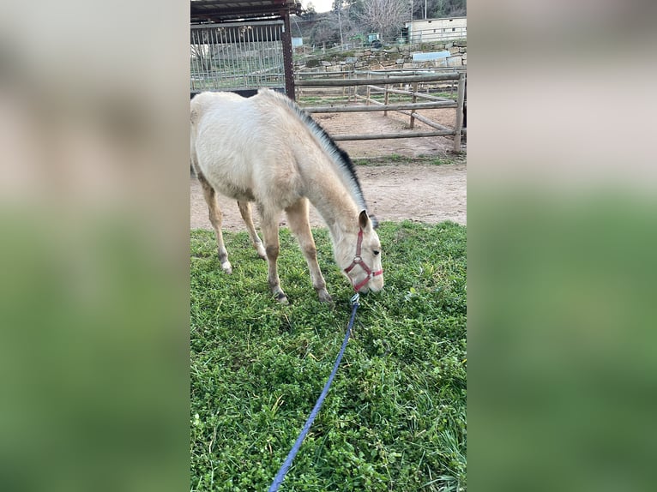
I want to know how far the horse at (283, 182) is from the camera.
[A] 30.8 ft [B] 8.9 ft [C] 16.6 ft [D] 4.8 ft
[B]

